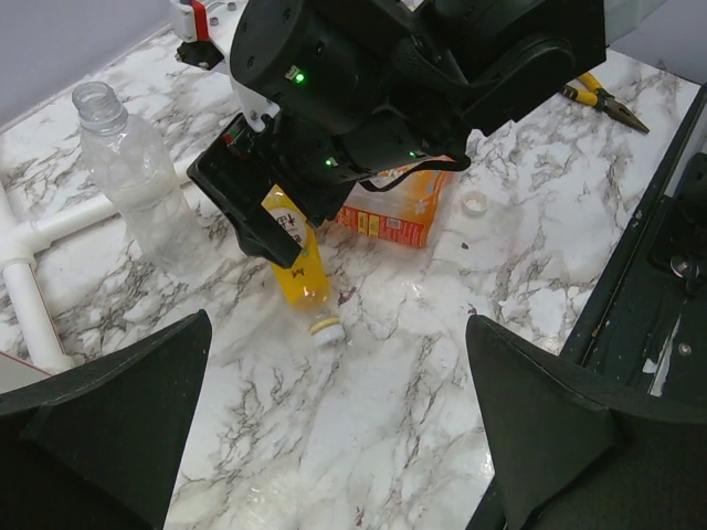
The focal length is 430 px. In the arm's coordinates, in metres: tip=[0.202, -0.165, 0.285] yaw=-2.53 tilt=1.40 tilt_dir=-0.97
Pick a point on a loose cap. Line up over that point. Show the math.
Loose cap: pixel (475, 203)
Spot straight below the gripper: (346, 445)
Gap right in the picture ~ 0.152 m
Gap up in the picture ~ 0.267 m
Picture right, in the arm's axes = (cos(yaw), sin(yaw)) = (cos(-2.53), sin(-2.53)) = (-0.819, -0.574)
Picture up, in the arm's axes = (-sin(yaw), cos(yaw)) = (0.574, -0.819)
Move = gap right * picture right + gap up * picture up = 0.152 * (-0.819, -0.574) + 0.267 * (0.574, -0.819) = (0.029, -0.306) m
Goal = tip + move = (0.202, -0.165) + (0.029, -0.306) = (0.231, -0.471) m
Distance to move = sqrt(0.029**2 + (-0.306)**2) = 0.307 m
Lined up to begin with (within 0.02 m)? 0.307 >= 0.02, so no
